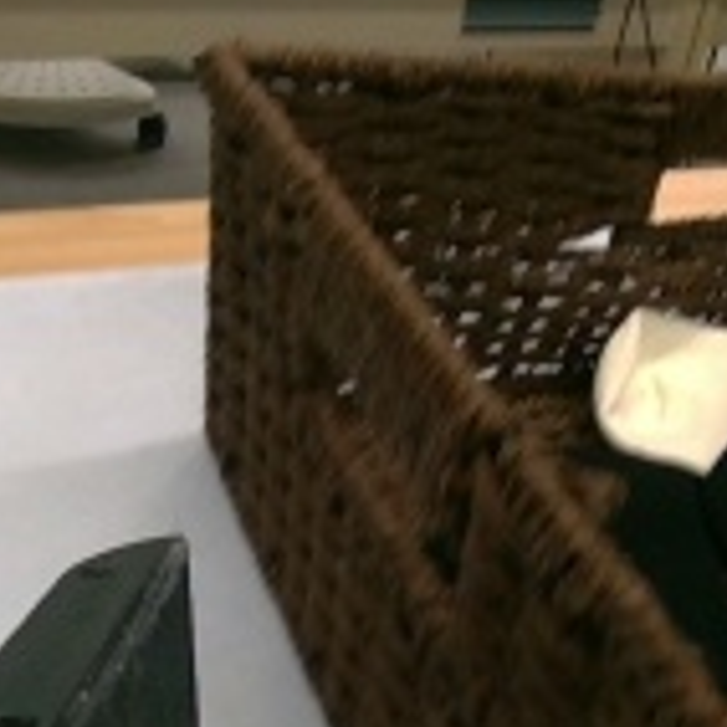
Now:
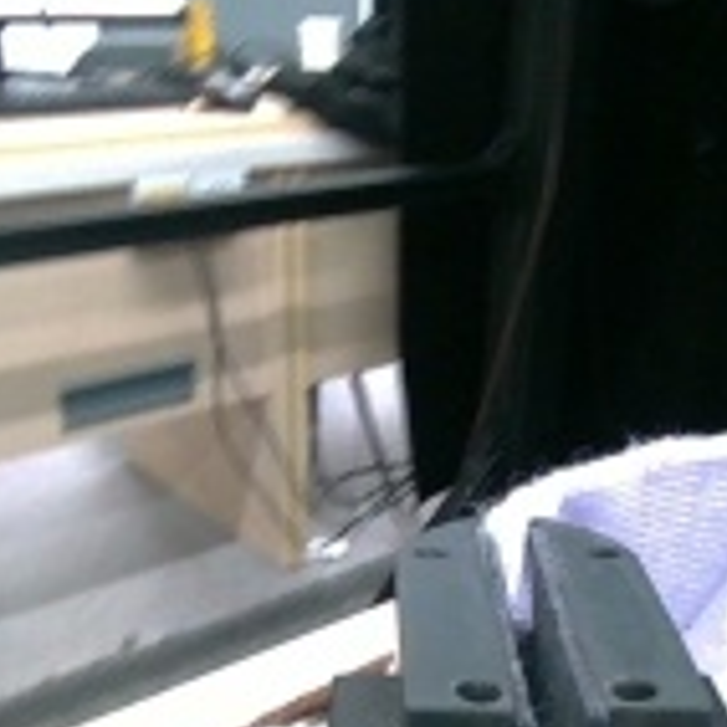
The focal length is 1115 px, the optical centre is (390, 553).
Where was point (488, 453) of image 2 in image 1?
out of view
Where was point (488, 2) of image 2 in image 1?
out of view
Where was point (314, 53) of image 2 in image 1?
out of view
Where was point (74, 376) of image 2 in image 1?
out of view
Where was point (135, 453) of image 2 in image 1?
hidden
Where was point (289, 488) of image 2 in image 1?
hidden
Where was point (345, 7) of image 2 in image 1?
out of view
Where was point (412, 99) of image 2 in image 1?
out of view
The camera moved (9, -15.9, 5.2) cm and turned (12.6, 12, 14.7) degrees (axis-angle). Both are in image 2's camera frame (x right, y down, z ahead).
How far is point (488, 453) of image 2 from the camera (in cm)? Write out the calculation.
Same point in image 1: out of view, so can't triangulate
Depth: about 166.9 cm
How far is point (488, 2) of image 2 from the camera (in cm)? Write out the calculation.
Same point in image 1: out of view, so can't triangulate
Depth: about 139.5 cm
